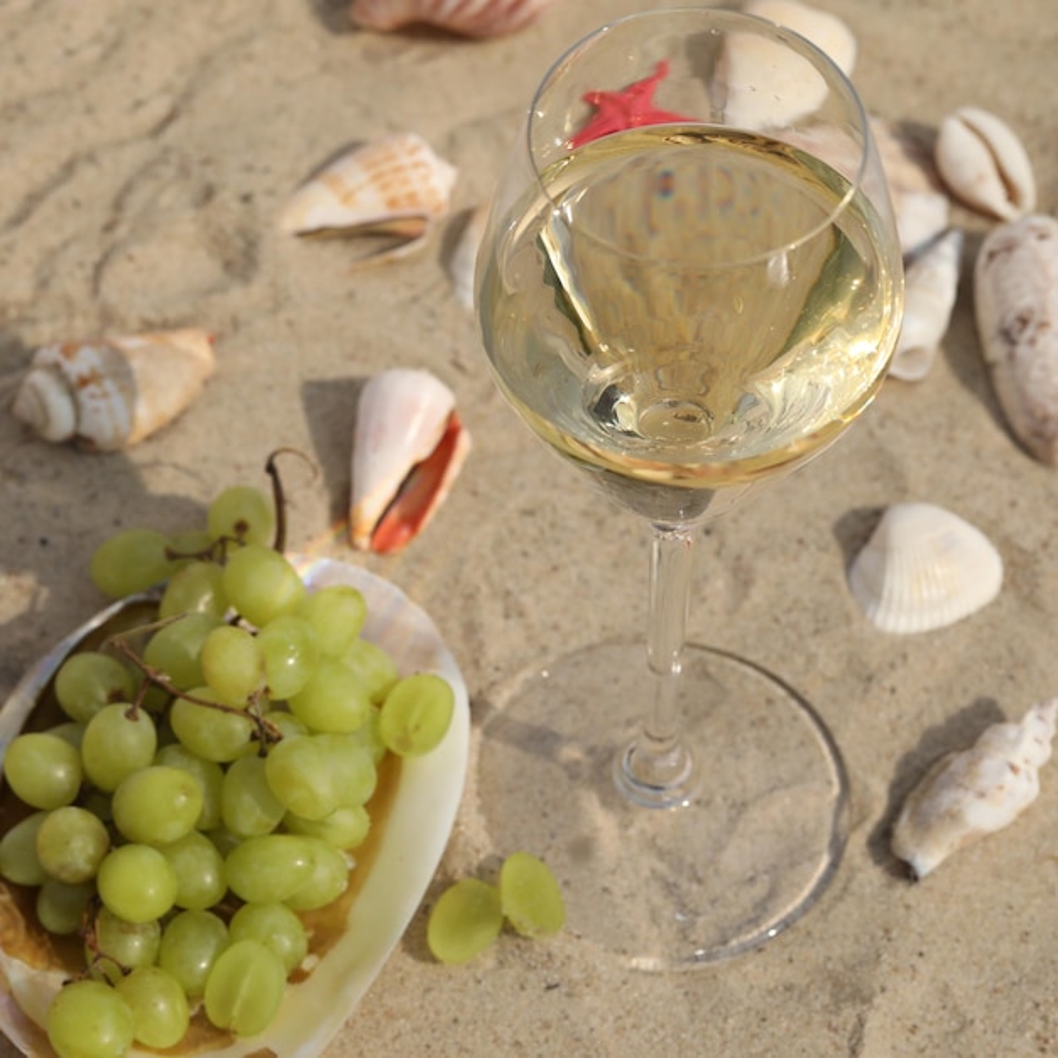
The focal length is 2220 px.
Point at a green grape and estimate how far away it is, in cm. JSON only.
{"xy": [245, 987], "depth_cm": 42.9}
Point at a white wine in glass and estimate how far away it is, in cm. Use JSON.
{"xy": [681, 414], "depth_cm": 41.7}
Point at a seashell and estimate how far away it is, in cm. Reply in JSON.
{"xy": [114, 386], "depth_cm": 56.1}
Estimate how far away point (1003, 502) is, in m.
0.552
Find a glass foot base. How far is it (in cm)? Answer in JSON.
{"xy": [681, 847], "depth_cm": 49.2}
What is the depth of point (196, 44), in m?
0.676
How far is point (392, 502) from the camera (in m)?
0.558
